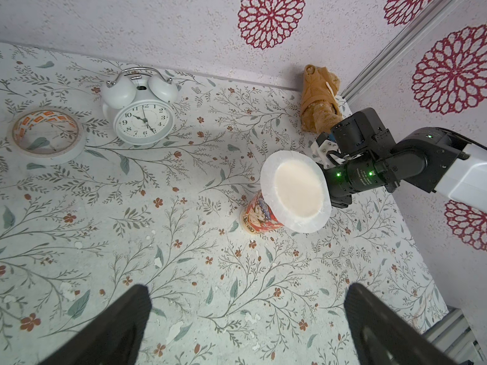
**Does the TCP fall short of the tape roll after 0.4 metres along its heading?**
no

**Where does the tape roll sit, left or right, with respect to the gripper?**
left

